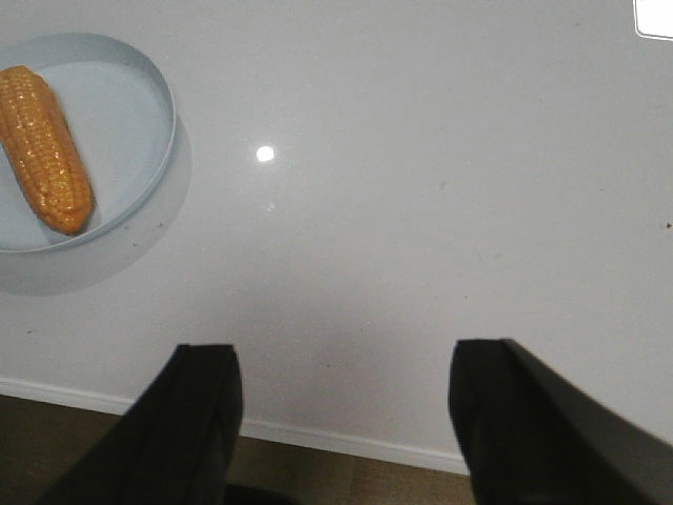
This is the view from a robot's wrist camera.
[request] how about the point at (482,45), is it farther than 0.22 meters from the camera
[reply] Yep
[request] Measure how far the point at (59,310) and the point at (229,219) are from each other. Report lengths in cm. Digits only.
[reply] 12.3
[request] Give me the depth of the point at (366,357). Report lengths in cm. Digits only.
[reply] 32.1
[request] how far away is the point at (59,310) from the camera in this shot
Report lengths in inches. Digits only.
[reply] 13.3
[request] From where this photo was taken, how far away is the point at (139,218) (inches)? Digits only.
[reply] 14.3
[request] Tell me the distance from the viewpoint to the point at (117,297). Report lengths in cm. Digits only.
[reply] 33.9
